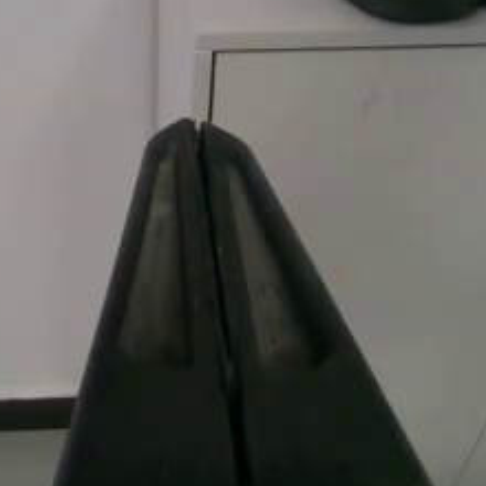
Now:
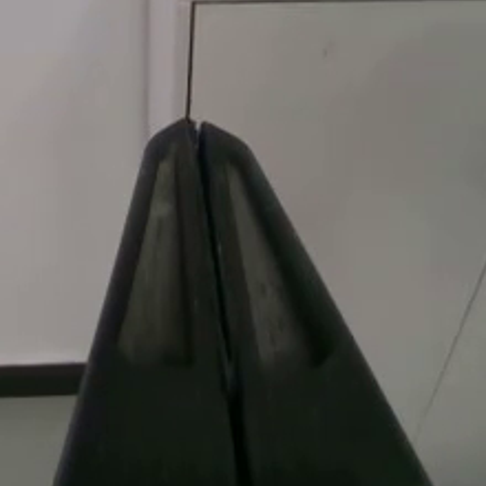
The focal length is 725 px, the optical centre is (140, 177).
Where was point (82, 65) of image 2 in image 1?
[87, 95]
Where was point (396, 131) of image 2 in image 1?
[442, 186]
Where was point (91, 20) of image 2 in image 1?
[96, 48]
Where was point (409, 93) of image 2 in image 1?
[459, 147]
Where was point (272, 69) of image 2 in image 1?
[304, 121]
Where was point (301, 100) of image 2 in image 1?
[335, 153]
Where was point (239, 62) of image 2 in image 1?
[266, 113]
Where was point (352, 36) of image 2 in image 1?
[396, 84]
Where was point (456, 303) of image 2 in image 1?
out of view
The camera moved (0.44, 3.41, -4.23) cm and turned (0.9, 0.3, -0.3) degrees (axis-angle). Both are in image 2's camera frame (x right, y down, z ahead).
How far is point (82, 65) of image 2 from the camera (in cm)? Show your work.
Same point in image 1: (87, 95)
Lens distortion: small
Without the rotation = (87, 95) rotated by (-0.9, -0.3, 0.3) degrees = (84, 106)
Parallax in y = 106 - 65 = 41 px
Pixels from centre = 106 - 177 = -71 px
Depth = (focal length * move down - pixels from centre * move ahead) / parallax = (725 * 3.41 - (-71) * (-4.23)) / 41 = (2472.25 - 300.33) / 41 = 2171.92 / 41 = 53.0 cm
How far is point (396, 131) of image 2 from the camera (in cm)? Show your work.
Same point in image 1: (442, 186)
Lens distortion: small
Without the rotation = (442, 186) rotated by (-0.9, -0.3, 0.3) degrees = (438, 199)
Parallax in y = 199 - 131 = 68 px
Pixels from centre = 199 - 177 = 22 px
Depth = (focal length * move down - pixels from centre * move ahead) / parallax = (725 * 3.41 - 22 * (-4.23)) / 68 = (2472.25 - (-93.06)) / 68 = 2565.31 / 68 = 37.7 cm
